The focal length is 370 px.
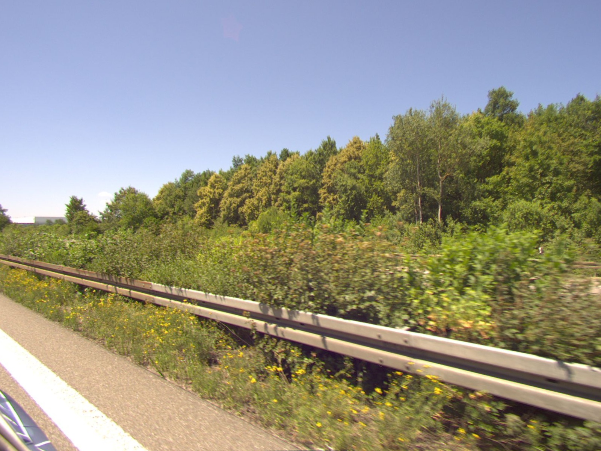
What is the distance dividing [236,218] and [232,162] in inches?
447

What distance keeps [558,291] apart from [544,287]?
0.09 meters

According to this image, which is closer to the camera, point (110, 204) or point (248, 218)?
point (248, 218)

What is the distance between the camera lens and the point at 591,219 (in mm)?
19746

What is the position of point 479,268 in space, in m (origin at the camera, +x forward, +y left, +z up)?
(3.08, -1.48, -0.34)

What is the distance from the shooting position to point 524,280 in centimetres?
273

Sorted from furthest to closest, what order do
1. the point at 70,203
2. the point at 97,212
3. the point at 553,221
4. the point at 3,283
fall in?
the point at 70,203 > the point at 97,212 > the point at 553,221 > the point at 3,283

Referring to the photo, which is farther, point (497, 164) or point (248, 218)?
point (248, 218)

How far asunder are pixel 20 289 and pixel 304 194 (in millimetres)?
41702

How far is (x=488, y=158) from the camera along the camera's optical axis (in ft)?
124

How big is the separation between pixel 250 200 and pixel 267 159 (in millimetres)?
8101

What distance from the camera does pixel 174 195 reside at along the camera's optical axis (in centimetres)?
6998

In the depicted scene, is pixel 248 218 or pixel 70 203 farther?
pixel 70 203

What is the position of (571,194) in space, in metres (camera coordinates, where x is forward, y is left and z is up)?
(23.55, -17.34, 1.94)

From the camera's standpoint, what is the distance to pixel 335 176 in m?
41.9

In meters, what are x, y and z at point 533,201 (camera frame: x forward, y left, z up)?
(24.14, -15.25, 1.54)

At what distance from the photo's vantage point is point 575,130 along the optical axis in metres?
33.6

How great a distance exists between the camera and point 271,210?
4993cm

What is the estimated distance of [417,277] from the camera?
3259 millimetres

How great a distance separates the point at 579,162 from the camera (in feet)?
100

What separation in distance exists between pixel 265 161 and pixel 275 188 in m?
10.7

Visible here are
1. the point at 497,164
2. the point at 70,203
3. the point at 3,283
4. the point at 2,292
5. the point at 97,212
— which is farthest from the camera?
the point at 70,203

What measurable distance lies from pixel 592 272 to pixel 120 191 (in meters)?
79.8
